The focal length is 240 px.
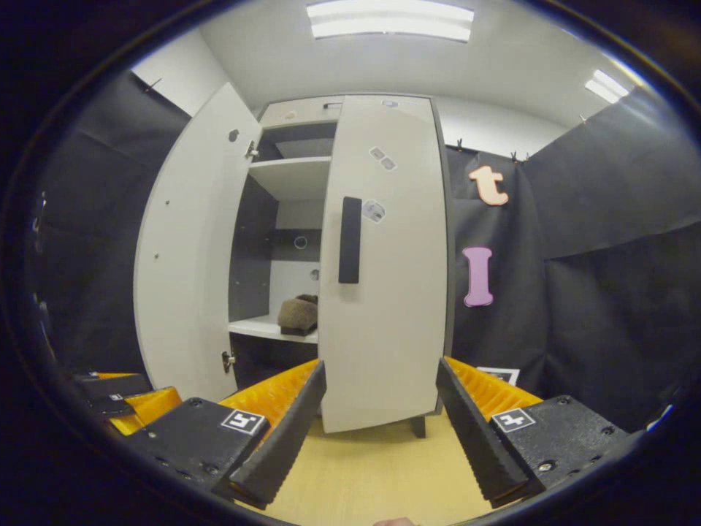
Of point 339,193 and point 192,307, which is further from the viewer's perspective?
point 339,193

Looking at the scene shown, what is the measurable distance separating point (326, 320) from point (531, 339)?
1103 mm

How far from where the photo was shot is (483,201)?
1.011 metres

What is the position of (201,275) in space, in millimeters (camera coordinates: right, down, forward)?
(-302, 26, 402)

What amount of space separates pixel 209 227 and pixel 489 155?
1463 millimetres

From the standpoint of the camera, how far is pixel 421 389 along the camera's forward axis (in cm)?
40.4

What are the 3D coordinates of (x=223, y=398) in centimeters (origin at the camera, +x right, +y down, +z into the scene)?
(-30.7, 34.7, 39.3)

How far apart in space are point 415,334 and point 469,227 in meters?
0.799

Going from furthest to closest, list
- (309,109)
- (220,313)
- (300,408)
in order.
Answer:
(309,109) → (220,313) → (300,408)

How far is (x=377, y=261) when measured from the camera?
0.444 metres

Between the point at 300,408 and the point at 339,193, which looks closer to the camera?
the point at 300,408

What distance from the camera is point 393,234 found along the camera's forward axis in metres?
0.452

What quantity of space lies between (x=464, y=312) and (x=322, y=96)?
1.129 metres

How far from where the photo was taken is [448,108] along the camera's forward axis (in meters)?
1.228

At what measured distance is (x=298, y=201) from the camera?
30.84 inches

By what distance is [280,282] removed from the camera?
2.464ft

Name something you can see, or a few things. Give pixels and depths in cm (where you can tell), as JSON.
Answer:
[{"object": "dark handle", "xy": [349, 239], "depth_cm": 42.8}, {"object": "shoe cabinet", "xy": [317, 240]}]

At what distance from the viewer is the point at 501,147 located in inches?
43.72
